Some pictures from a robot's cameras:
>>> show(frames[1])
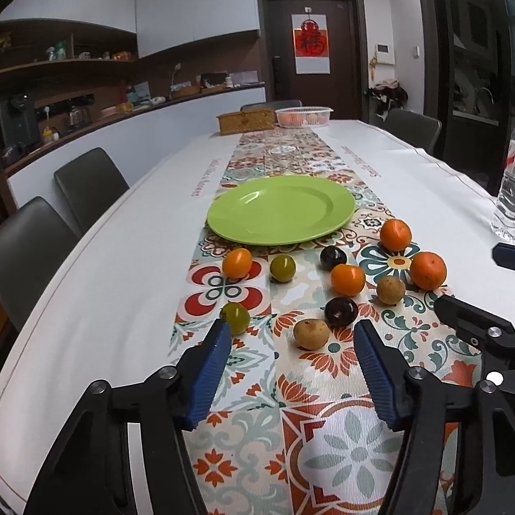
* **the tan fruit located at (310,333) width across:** 2.9 centimetres
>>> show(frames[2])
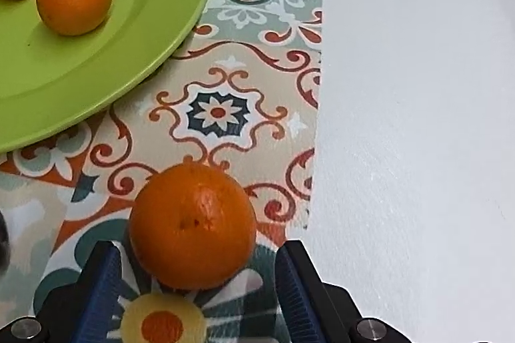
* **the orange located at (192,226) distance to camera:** 11.5 centimetres
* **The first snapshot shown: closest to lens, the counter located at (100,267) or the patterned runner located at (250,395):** the patterned runner
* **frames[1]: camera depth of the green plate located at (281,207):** 38.7 centimetres
